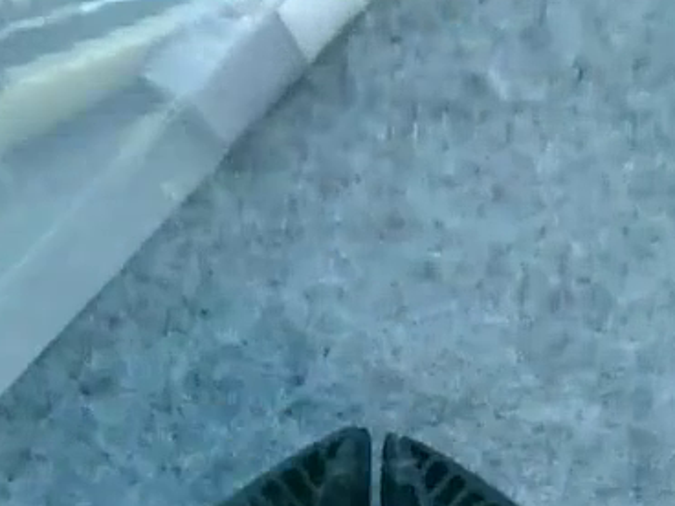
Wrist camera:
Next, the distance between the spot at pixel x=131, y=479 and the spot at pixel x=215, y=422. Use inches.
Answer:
0.7 inches
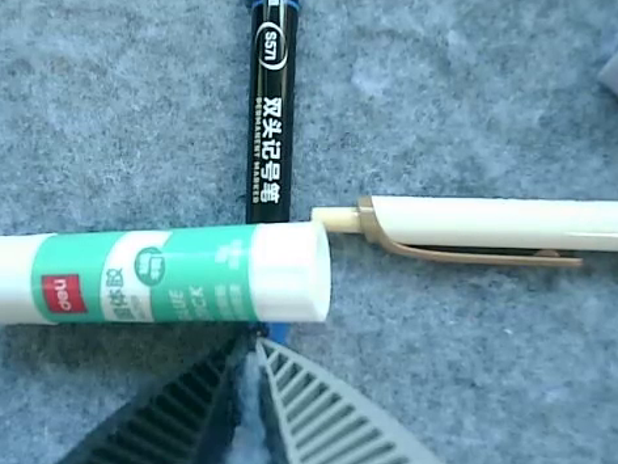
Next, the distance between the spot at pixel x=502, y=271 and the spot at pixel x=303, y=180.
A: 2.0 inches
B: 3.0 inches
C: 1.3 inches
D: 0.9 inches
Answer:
A
